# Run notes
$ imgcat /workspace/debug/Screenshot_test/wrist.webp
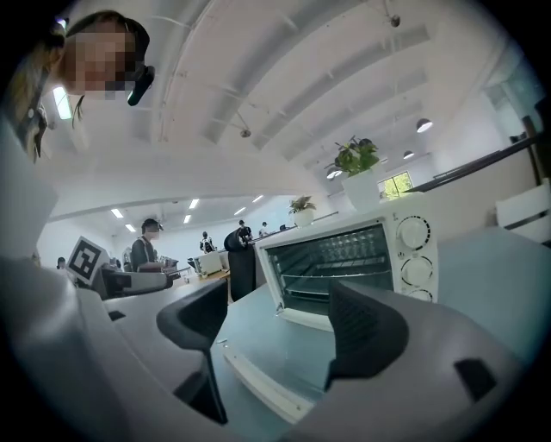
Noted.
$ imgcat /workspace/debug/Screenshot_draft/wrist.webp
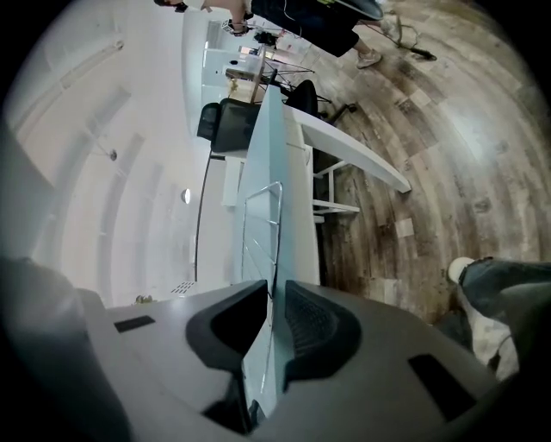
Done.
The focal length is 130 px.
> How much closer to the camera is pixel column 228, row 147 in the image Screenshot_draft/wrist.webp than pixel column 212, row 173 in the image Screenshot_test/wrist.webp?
1.79 meters
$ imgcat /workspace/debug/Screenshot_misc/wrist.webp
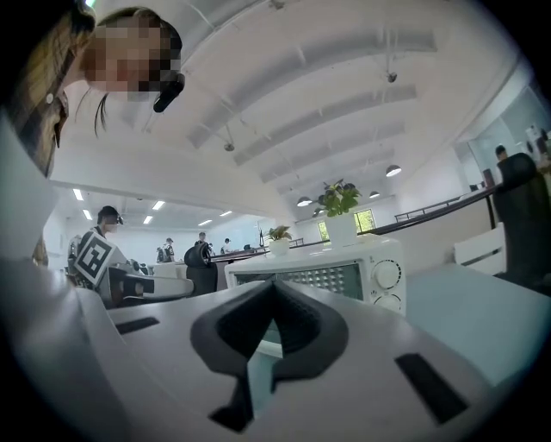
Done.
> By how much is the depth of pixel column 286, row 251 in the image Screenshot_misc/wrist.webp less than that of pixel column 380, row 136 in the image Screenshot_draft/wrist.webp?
0.22 meters
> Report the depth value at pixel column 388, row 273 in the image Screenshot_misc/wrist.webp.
0.17 meters
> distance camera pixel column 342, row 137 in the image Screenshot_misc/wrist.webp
3.04 meters
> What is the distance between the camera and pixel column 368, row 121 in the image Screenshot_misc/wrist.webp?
2.48 meters
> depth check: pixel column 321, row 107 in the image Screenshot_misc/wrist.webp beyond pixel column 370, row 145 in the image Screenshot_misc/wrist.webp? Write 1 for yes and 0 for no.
0
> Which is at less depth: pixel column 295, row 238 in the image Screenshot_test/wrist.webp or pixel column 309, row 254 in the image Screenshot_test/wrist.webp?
Pixel column 295, row 238 in the image Screenshot_test/wrist.webp
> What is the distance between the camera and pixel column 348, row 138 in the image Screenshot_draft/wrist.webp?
0.27 meters
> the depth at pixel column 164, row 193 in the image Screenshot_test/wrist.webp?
2.01 meters
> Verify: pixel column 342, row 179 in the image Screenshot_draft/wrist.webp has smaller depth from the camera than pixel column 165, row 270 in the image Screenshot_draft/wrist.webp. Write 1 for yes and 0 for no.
1
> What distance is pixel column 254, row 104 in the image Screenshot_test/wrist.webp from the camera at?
2.04 meters
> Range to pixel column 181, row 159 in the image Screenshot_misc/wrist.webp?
2.40 meters
